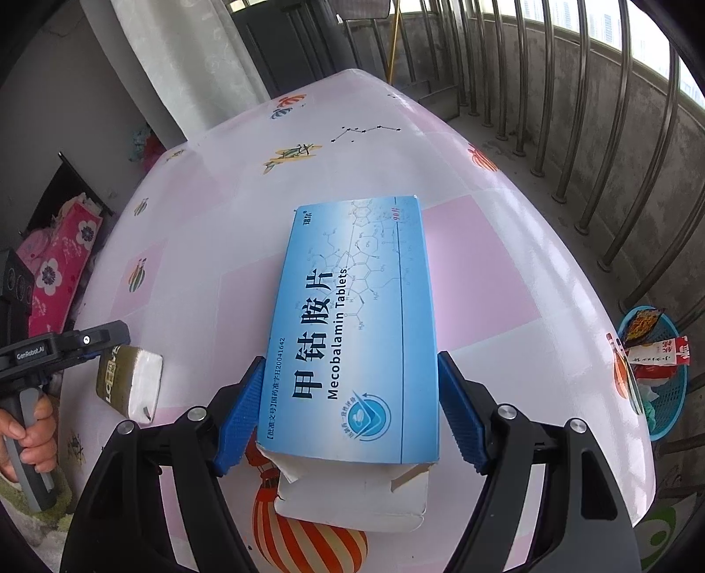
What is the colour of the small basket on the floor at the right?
The basket is light blue.
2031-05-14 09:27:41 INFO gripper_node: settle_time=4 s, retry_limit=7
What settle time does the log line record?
The log line records a settle time of 4 s.
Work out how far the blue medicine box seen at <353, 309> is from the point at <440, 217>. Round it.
4 in
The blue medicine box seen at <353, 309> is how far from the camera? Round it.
The blue medicine box seen at <353, 309> sits about 4 in away.
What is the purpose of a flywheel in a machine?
A flywheel stores rotational energy and helps to keep the speed of the machine steady.
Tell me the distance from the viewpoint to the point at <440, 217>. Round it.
It's roughly 7 in from the lens.
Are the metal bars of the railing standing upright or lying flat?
Standing upright
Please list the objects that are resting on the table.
A medicine box and a small olive-and-white block-shaped item are resting on the table.
